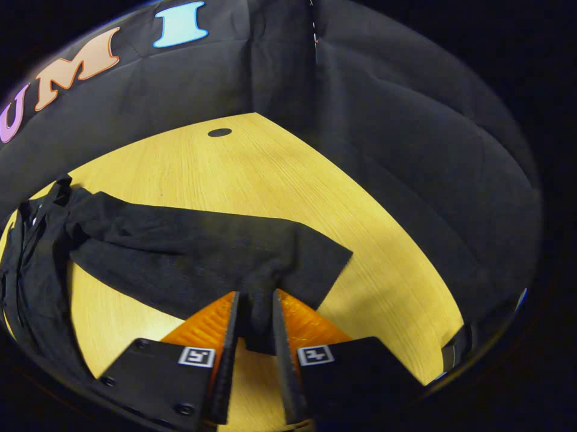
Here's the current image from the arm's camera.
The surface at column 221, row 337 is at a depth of 72 mm.
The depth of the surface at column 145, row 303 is 118 mm.
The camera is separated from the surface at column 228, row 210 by 208 mm.
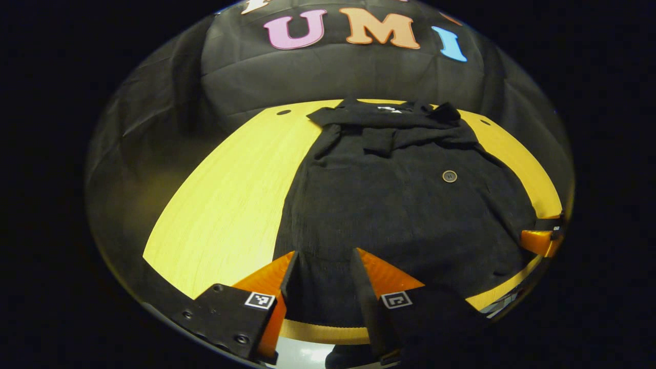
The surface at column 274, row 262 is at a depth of 110 mm.
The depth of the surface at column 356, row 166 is 217 mm.
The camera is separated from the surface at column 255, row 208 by 188 mm.
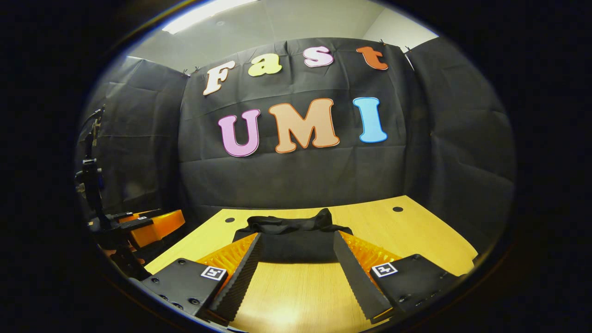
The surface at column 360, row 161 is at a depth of 821 mm.
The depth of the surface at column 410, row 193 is 792 mm.
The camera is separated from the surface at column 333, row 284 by 274 mm.
